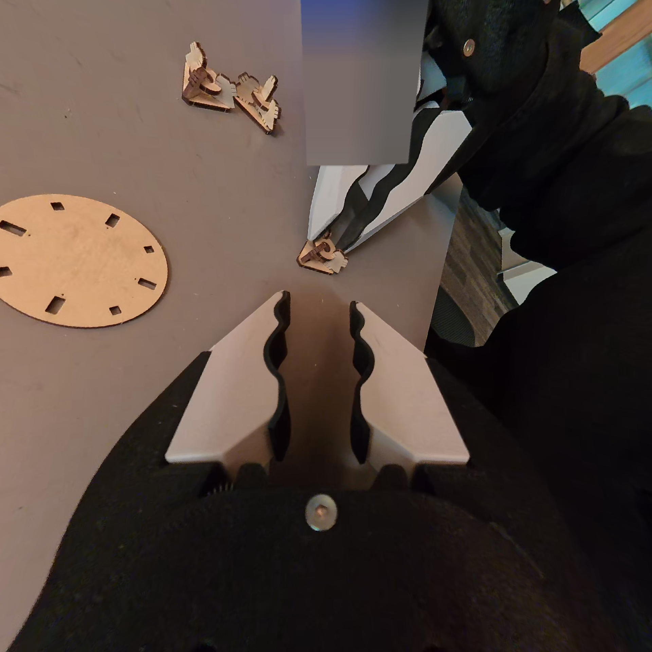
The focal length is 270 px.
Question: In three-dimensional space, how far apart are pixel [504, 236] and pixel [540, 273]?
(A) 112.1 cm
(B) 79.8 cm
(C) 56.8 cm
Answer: A

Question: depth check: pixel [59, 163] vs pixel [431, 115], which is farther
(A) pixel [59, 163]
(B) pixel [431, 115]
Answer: B

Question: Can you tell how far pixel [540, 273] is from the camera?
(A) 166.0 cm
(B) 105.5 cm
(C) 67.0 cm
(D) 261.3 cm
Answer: D

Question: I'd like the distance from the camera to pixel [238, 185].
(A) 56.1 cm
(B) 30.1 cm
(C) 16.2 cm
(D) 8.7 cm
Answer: C

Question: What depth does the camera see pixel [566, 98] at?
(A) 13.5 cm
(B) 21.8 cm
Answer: B

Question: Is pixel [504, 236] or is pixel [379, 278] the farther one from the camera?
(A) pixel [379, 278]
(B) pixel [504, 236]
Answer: B

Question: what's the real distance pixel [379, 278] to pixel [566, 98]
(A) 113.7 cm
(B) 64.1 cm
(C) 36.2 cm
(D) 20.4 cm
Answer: D

